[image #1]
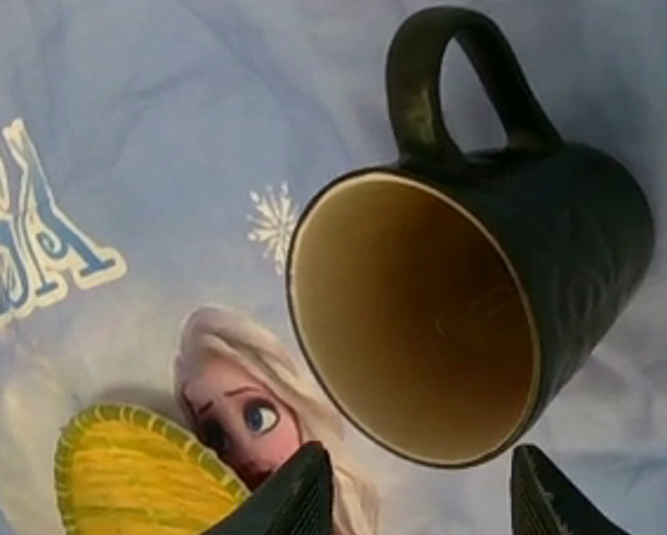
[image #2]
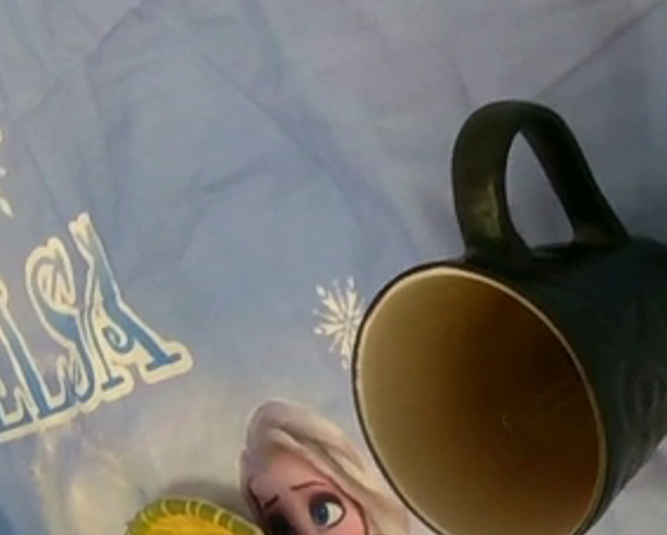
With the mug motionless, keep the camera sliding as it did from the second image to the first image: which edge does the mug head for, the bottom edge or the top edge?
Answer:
the top edge
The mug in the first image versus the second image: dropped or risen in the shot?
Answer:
risen
